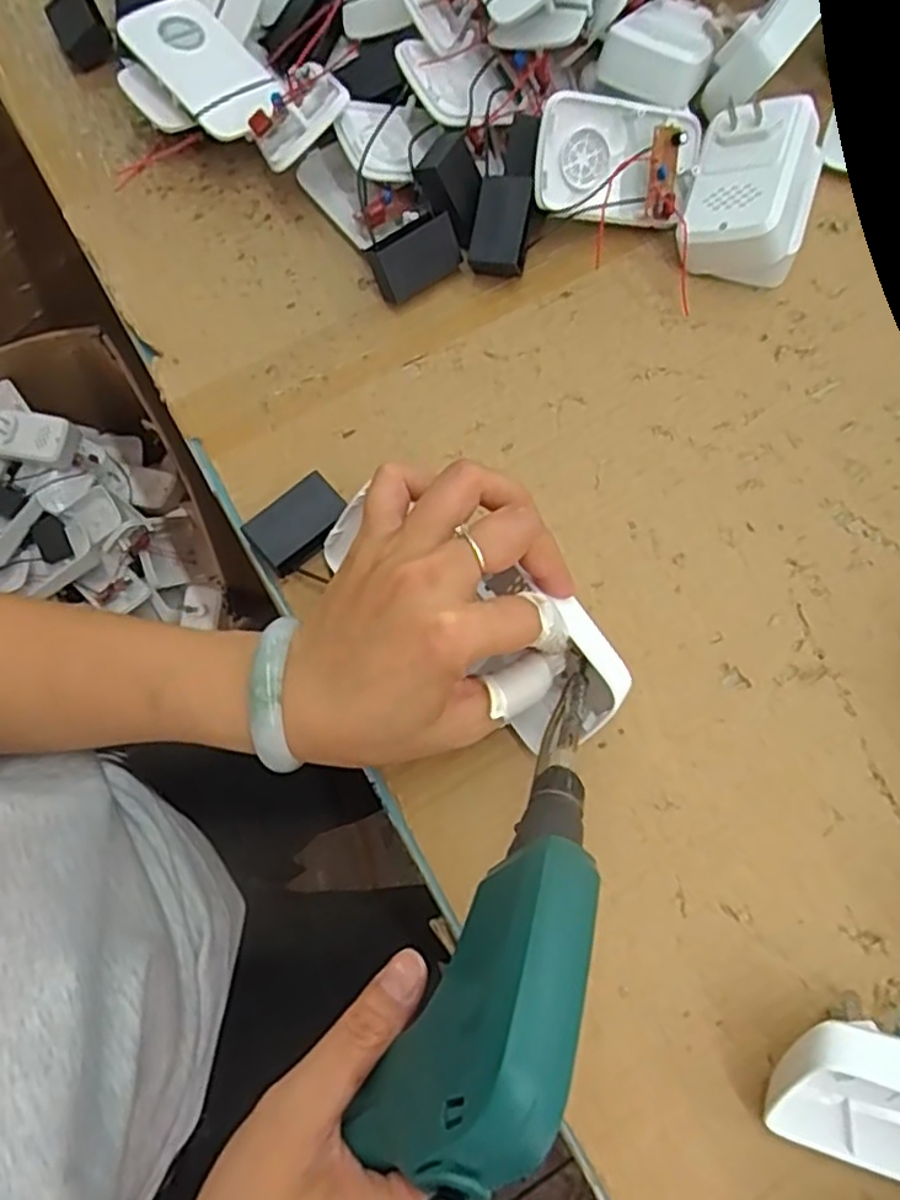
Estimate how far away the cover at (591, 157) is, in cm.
41.5
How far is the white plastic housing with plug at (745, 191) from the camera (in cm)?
41.9
